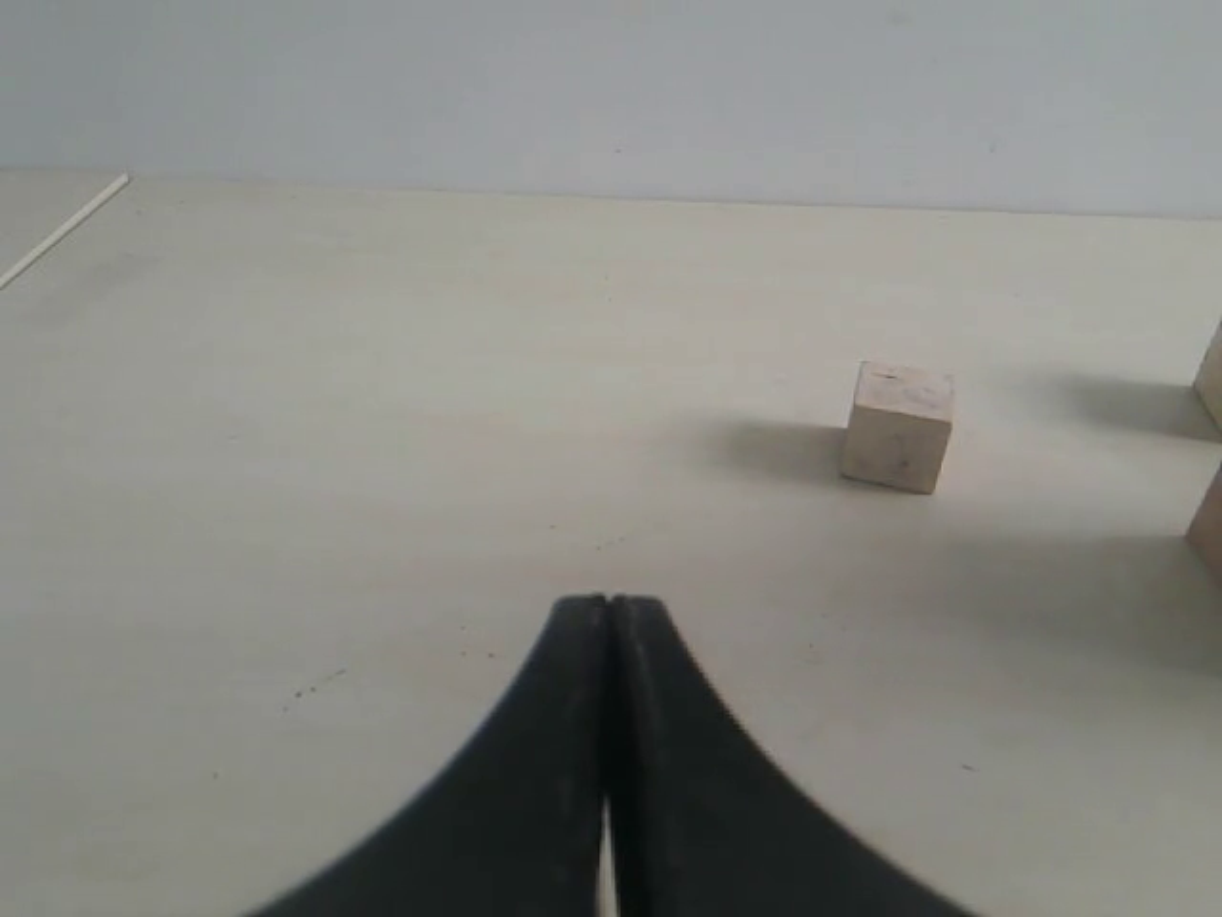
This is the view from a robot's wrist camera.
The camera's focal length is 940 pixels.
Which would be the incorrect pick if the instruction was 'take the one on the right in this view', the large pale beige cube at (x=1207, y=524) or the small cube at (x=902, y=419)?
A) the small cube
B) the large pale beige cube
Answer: A
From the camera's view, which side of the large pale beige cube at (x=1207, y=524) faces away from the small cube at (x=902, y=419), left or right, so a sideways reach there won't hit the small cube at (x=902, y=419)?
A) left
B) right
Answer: B
